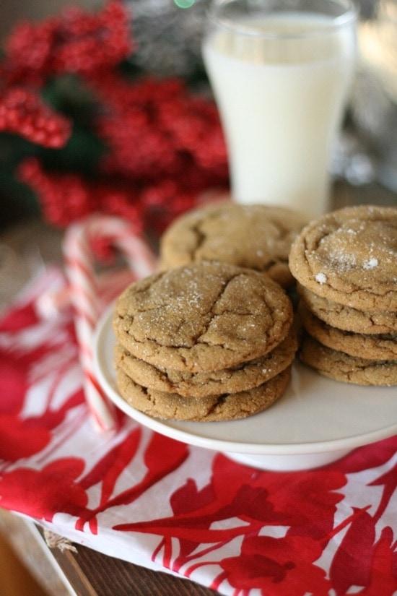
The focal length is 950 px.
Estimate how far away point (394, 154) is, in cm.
73.3
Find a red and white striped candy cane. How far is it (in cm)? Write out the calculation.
Pixel: (92, 294)
Opposite edges: (95, 424), (102, 216)
Span in the image = √((102 - 95)² + (424 - 216)²) = 208 px
True span ≈ 12.7 cm
Distance = focal length × true span / span in the image = 950 × 12.7 / 208 = 58.0 cm
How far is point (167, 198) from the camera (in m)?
0.701
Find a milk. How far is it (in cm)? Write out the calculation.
Pixel: (281, 104)
Opposite edges: (281, 13), (281, 204)
Span in the image = 204 - 13 = 191 px
True span ≈ 12.0 cm
Distance = focal length × true span / span in the image = 950 × 12.0 / 191 = 59.7 cm
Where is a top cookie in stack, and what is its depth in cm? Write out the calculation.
Pixel: (203, 342)
Opposite edges: (117, 351), (293, 334)
Span in the image = √((293 - 117)² + (351 - 334)²) = 177 px
True span ≈ 8.2 cm
Distance = focal length × true span / span in the image = 950 × 8.2 / 177 = 44.0 cm
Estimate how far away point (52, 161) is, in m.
0.694
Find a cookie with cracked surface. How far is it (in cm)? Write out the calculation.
Pixel: (208, 378)
Opposite edges: (116, 365), (291, 363)
Span in the image = √((291 - 116)² + (365 - 363)²) = 175 px
True span ≈ 7.9 cm
Distance = focal length × true span / span in the image = 950 × 7.9 / 175 = 42.9 cm
